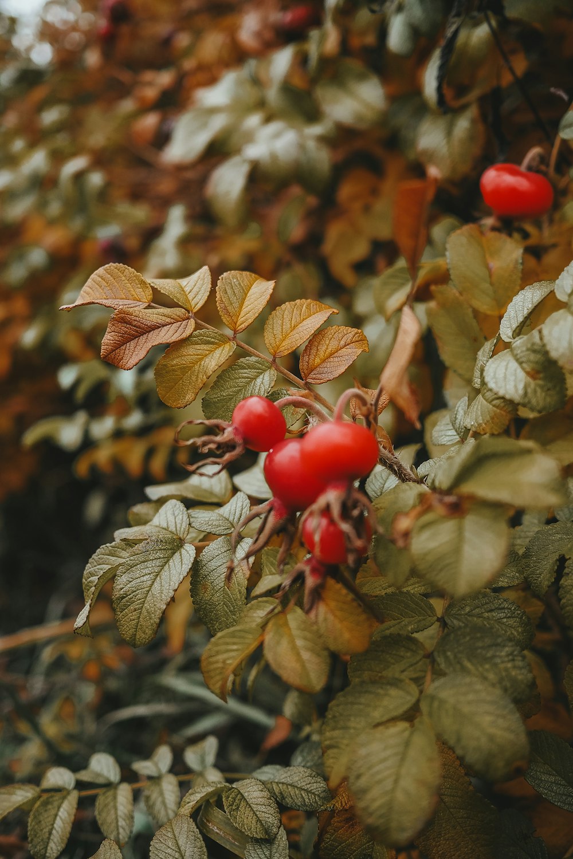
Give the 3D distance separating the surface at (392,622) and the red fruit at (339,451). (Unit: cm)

8.6 cm.

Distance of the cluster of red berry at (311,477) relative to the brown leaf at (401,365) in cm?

4.1 cm.

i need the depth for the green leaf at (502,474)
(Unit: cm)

18.8 cm.

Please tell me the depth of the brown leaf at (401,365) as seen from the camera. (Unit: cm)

19.3 cm.

